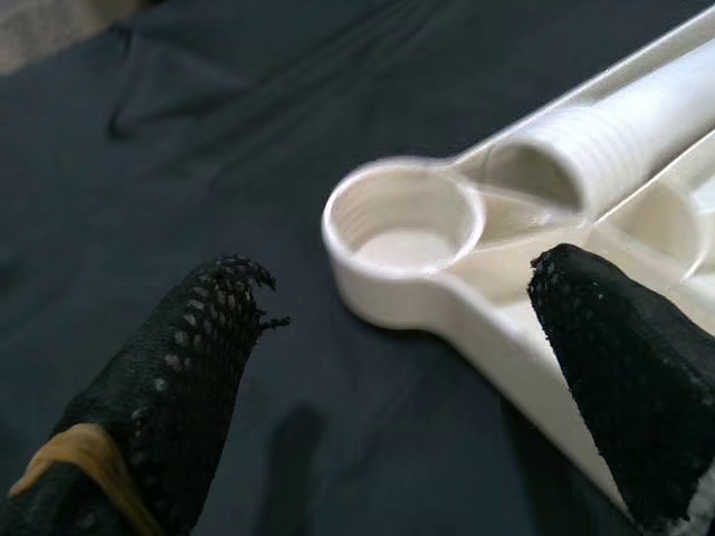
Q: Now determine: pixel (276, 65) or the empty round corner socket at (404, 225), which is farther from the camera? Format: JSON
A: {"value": "pixel (276, 65)"}
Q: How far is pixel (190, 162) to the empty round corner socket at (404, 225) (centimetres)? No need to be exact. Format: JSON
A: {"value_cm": 12}
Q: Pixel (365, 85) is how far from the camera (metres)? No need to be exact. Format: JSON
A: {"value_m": 0.26}
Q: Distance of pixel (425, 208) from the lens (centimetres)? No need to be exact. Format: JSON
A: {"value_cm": 18}
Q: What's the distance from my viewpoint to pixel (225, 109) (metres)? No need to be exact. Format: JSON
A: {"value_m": 0.26}
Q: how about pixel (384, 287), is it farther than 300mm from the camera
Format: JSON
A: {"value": false}
